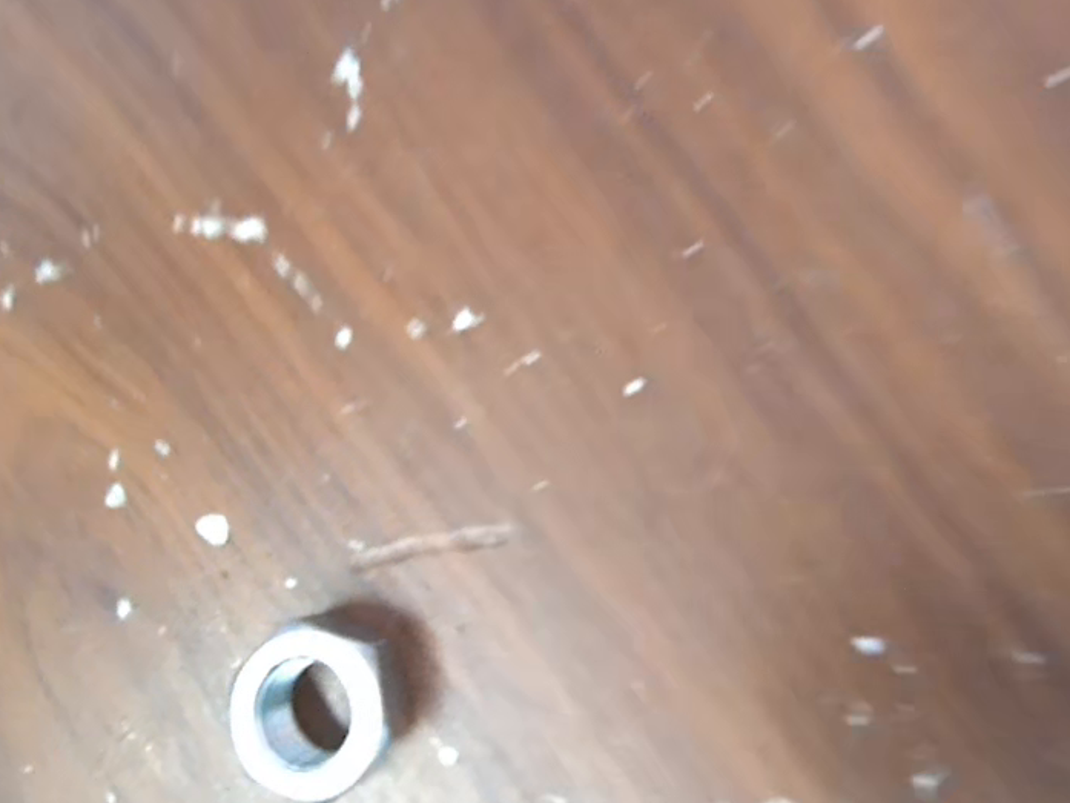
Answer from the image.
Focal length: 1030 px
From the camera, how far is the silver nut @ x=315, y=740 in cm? 17.3 cm
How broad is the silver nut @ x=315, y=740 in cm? 2.9 cm
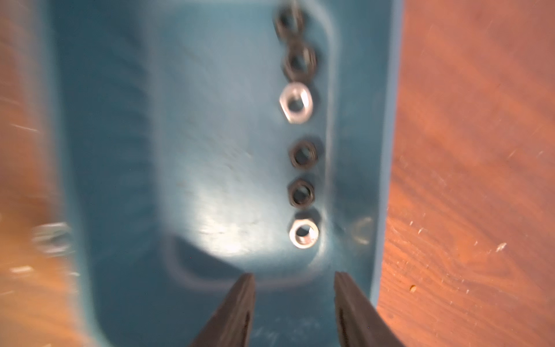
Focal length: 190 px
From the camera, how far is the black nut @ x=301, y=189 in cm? 17.1 cm
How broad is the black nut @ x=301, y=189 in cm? 2.2 cm
